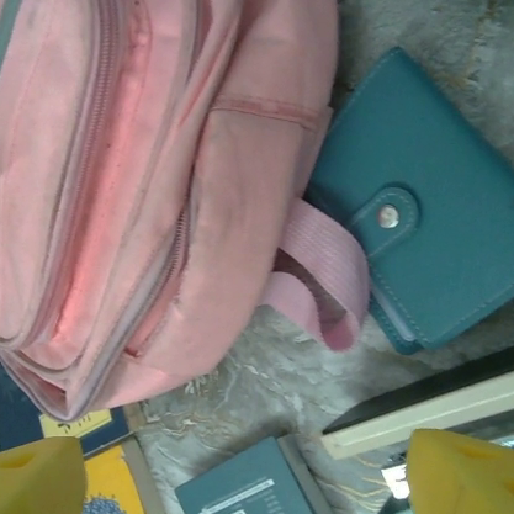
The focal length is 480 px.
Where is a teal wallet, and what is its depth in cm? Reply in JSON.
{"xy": [460, 237], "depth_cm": 18.1}
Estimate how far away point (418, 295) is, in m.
0.195
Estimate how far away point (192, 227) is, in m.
0.186
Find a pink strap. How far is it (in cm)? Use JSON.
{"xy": [318, 266], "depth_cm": 20.8}
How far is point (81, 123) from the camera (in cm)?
20.7
